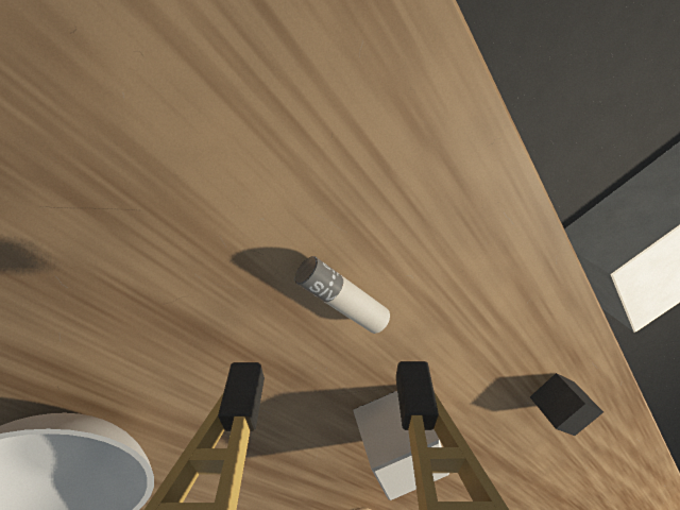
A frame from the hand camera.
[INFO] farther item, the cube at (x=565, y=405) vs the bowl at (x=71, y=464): cube
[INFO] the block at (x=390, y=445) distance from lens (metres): 0.199
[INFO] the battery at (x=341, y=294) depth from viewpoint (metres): 0.160
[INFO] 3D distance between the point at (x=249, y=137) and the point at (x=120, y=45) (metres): 0.045
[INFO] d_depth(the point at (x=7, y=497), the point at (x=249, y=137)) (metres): 0.045
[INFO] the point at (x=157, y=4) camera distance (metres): 0.108
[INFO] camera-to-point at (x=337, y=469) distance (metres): 0.254
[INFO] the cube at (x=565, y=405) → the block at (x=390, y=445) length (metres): 0.132
